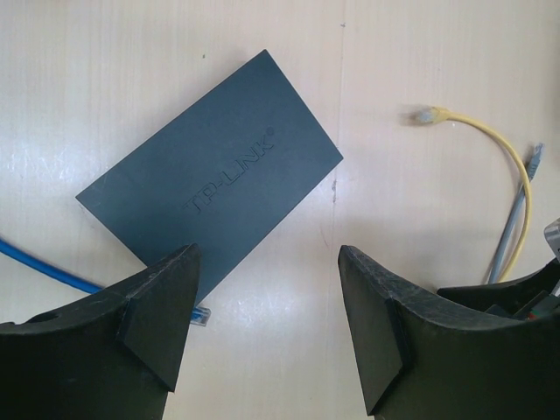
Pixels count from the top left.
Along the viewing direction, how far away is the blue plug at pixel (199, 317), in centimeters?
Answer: Roughly 24.2 centimeters
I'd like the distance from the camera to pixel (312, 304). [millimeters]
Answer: Roughly 288 millimeters
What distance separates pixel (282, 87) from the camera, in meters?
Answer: Roughly 0.243 meters
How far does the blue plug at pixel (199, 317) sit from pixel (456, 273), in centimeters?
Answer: Roughly 26.6 centimeters
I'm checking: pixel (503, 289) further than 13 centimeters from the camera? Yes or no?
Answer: Yes
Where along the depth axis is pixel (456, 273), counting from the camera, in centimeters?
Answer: Roughly 35.6 centimeters
